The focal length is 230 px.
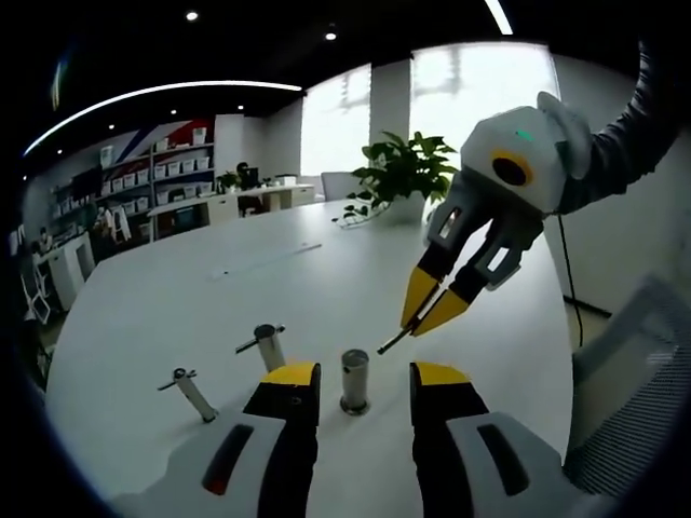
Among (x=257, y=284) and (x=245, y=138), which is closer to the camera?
(x=257, y=284)

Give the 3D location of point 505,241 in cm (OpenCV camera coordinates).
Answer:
(10.4, -1.7, 13.9)

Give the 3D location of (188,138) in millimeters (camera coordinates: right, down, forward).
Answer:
(-3799, -2788, 3416)

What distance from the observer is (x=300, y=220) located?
87.5 cm

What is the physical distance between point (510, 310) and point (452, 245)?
0.251 meters

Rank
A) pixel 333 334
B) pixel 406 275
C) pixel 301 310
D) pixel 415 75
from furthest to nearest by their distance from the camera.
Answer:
pixel 415 75 → pixel 406 275 → pixel 301 310 → pixel 333 334

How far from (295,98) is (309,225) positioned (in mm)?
4762

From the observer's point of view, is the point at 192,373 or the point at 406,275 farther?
the point at 406,275

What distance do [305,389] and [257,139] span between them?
239.40 inches

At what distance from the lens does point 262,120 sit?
456.8 cm

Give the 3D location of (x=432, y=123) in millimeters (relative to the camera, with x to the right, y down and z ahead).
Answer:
(863, -1675, 2250)

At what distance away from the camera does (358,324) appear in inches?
11.47

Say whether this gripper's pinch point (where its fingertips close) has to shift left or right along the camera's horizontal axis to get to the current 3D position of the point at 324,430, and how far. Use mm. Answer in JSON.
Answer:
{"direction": "left", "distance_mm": 33}

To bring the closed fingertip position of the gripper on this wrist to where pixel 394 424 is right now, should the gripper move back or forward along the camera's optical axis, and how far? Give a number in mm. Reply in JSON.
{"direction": "forward", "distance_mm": 41}

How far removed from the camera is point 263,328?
6.92 inches

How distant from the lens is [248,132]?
14.519 ft

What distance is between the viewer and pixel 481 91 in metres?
1.722

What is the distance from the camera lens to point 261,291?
1.173 feet

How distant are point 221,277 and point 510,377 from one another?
49.9cm

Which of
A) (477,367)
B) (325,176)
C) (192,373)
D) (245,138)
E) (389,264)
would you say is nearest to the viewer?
(192,373)

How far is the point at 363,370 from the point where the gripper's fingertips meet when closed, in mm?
37

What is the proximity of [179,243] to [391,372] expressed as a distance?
0.809 meters

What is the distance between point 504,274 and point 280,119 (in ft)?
18.791

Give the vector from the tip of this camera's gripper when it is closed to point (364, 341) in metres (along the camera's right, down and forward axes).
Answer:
(0.002, 0.033, 0.144)

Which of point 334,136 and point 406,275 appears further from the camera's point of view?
point 334,136

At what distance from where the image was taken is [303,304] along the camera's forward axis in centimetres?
33.0

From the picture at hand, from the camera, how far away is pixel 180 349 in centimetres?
20.9
